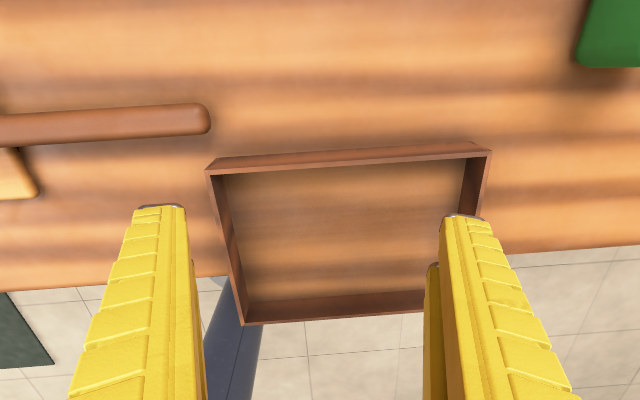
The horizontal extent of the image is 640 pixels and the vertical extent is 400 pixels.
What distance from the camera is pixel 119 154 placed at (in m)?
0.181

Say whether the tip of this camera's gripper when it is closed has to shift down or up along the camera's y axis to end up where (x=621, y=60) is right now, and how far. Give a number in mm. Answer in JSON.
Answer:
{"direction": "up", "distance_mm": 93}

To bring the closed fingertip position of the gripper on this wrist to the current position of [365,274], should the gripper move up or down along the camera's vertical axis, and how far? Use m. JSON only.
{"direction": "down", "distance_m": 0.037}

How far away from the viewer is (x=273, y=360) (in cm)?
151.7

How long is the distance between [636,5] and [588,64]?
1.23 inches

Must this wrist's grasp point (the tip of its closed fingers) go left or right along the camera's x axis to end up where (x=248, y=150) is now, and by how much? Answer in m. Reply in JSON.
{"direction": "left", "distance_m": 0.045}

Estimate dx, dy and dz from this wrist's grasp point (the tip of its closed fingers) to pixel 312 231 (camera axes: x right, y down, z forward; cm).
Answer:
(-0.3, 0.0, 6.1)

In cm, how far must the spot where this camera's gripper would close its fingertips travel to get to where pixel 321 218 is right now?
5.8

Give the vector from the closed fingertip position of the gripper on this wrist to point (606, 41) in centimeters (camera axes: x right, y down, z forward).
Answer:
(15.0, -10.5, -0.1)

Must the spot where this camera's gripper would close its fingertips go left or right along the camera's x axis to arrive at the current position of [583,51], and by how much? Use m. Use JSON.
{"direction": "right", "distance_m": 0.150}

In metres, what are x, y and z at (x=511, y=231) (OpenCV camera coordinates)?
(0.151, 0.025, 0.221)

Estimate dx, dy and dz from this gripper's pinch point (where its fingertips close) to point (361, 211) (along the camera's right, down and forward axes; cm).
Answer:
(3.2, -1.5, 5.6)

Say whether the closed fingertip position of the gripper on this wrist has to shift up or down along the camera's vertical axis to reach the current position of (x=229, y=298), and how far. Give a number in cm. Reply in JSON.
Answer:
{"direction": "down", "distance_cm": 26.0}

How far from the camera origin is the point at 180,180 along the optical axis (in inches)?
7.50

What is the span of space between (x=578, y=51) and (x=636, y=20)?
2.9cm

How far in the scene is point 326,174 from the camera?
0.188 meters

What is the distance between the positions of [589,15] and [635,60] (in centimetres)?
3.9

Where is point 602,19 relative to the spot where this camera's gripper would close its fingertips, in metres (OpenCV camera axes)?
(0.150, -0.117, 0.001)

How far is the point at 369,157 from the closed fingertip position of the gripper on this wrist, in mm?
62

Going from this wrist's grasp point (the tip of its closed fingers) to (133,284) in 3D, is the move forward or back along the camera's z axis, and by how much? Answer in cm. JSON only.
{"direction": "back", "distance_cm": 6.5}
